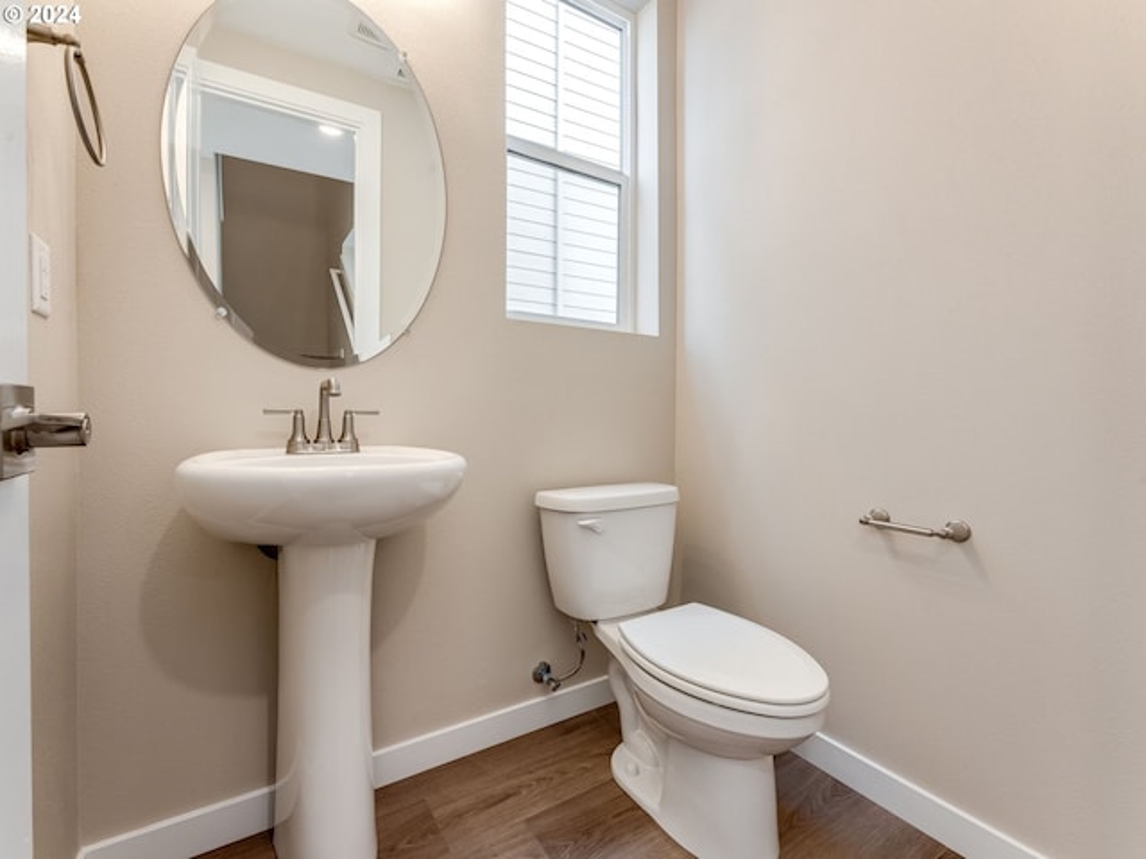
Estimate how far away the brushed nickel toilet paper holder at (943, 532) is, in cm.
119.7
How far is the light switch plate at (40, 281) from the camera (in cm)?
83.4
